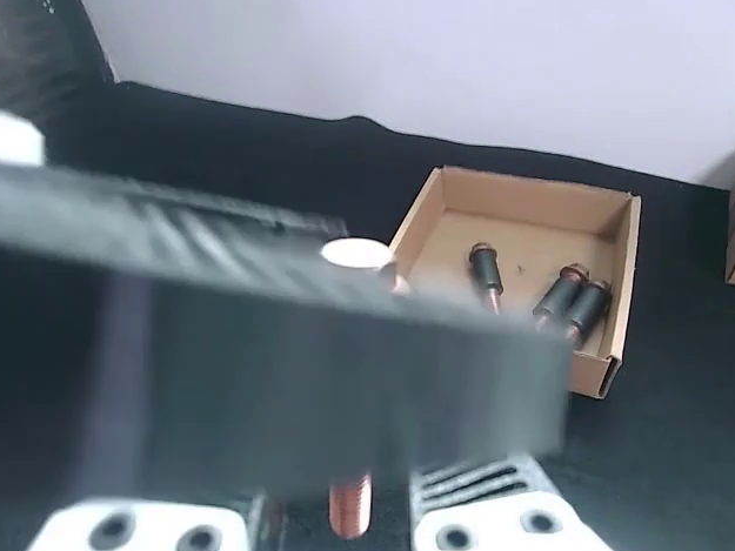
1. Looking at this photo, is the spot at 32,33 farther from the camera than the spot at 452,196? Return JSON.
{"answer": true}
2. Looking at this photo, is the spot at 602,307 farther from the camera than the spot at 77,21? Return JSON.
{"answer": false}
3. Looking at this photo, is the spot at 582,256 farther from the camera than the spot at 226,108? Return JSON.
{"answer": false}
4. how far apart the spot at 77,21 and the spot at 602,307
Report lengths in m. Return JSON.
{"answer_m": 0.677}
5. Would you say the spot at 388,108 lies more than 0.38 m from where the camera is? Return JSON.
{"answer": true}
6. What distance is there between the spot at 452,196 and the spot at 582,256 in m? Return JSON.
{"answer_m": 0.109}
